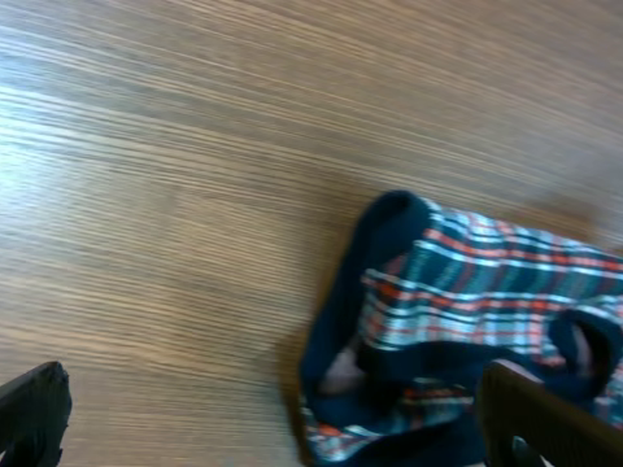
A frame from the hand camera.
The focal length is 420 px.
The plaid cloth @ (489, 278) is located 20.1 centimeters from the end effector's fingertips.
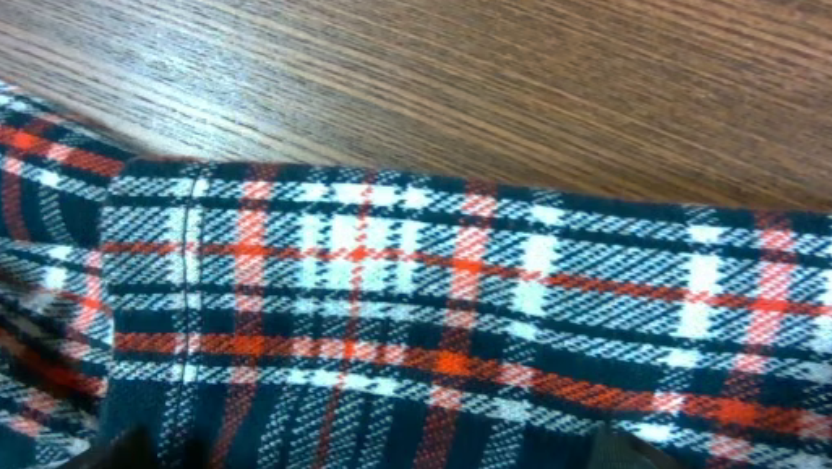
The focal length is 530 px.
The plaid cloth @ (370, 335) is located 2.4 centimeters from the end effector's fingertips.
